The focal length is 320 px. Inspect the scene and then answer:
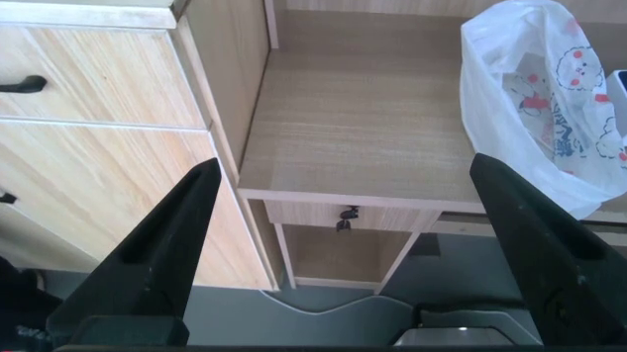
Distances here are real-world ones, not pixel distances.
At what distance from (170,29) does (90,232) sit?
62.8 cm

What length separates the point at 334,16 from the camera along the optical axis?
2.372 ft

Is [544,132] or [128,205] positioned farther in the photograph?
[128,205]

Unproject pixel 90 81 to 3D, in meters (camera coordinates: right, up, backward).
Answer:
(-0.232, 0.098, -0.343)

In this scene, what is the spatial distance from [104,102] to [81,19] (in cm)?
10.6

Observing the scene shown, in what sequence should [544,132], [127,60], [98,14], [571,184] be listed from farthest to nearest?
[544,132] > [571,184] > [127,60] > [98,14]

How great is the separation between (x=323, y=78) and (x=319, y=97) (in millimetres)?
50

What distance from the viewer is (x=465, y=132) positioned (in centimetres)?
54.4

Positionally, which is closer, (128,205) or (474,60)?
(474,60)

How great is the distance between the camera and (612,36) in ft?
2.300

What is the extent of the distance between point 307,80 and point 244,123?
164 millimetres

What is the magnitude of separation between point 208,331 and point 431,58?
38.29 inches

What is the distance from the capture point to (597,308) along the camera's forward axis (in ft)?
0.233

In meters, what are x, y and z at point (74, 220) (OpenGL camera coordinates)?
(-0.489, -0.091, -0.671)

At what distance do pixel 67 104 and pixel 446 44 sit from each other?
65.4cm

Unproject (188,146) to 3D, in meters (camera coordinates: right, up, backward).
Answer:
(-0.160, 0.037, -0.422)

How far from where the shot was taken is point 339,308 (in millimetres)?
1053

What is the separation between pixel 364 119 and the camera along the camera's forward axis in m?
0.555

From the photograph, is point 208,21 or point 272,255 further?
point 272,255

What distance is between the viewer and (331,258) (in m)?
1.018

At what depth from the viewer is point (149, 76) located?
0.330m

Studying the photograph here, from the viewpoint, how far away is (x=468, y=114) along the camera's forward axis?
0.516 m

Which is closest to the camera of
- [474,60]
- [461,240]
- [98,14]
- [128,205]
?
[98,14]
